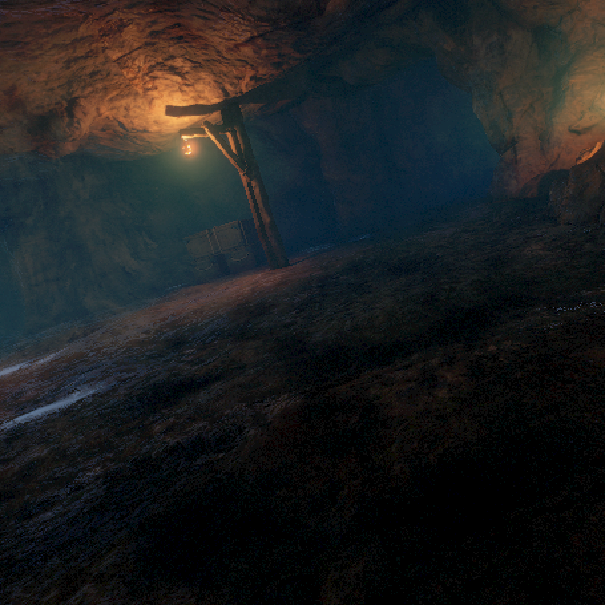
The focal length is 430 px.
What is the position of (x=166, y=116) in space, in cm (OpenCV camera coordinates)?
(-346, -484, 1088)

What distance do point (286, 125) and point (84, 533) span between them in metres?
15.0

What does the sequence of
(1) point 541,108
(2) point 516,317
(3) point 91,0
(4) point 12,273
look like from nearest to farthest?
(2) point 516,317 < (3) point 91,0 < (1) point 541,108 < (4) point 12,273

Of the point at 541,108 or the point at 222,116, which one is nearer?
the point at 541,108

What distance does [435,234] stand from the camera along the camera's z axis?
8558 millimetres

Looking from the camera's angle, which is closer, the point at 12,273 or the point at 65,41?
the point at 65,41

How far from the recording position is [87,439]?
3.84 m

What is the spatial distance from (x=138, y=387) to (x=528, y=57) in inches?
424

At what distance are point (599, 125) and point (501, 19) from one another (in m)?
3.38

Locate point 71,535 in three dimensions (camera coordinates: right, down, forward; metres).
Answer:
(-1.16, 1.16, 2.46)

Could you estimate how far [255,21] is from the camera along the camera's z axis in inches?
268

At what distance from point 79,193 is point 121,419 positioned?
1482cm

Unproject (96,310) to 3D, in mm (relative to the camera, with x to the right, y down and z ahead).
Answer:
(-7528, 172, 16743)

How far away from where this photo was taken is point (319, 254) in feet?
40.1

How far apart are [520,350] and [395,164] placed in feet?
48.7

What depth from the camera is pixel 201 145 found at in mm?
16771

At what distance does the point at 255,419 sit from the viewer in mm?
2939

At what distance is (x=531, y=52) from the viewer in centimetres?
912

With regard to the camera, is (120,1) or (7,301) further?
(7,301)

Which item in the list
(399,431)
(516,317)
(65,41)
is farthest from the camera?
(65,41)

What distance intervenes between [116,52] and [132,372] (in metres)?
6.58

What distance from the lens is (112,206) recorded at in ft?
57.6

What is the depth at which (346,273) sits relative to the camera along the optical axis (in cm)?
822
